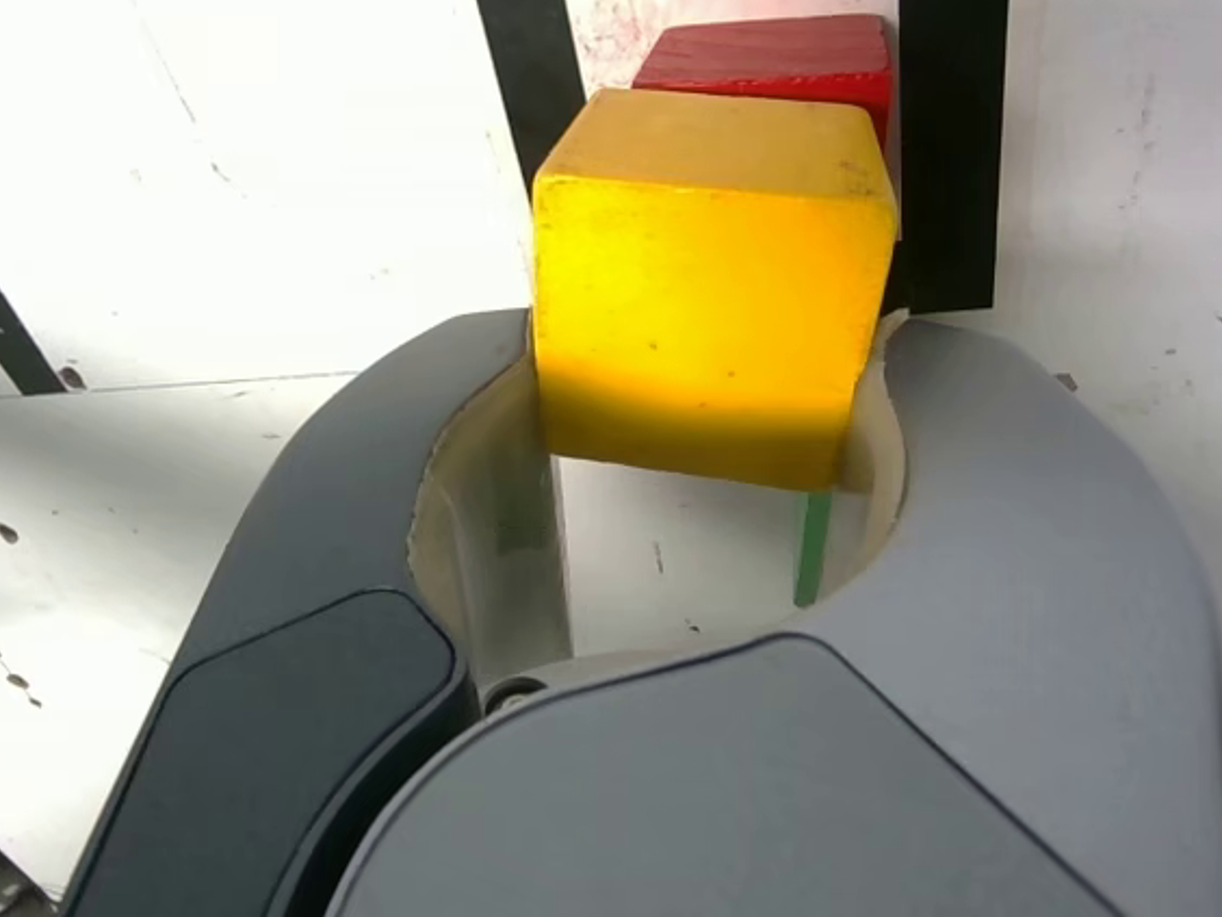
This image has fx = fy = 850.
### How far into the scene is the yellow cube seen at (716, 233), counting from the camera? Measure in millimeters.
93 mm

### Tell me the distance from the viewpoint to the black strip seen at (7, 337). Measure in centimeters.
26.3 cm

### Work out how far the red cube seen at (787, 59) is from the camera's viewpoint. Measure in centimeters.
13.6 cm

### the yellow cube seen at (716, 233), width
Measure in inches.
1.5 in

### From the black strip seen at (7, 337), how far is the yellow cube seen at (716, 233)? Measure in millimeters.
253 mm

